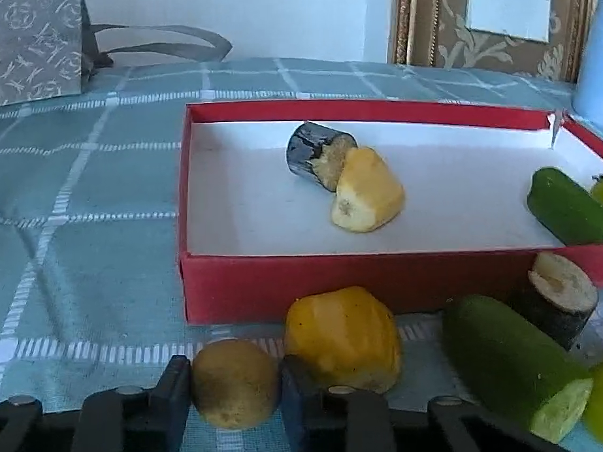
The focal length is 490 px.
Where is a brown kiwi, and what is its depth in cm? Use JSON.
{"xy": [234, 383], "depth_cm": 13.5}
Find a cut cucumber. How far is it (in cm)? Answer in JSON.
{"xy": [511, 365], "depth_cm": 14.1}
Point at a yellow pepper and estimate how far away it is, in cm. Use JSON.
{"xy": [342, 339], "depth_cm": 15.8}
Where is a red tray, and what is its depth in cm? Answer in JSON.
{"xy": [370, 283], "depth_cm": 18.5}
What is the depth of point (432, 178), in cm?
30.4
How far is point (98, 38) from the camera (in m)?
0.529
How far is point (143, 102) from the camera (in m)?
0.436
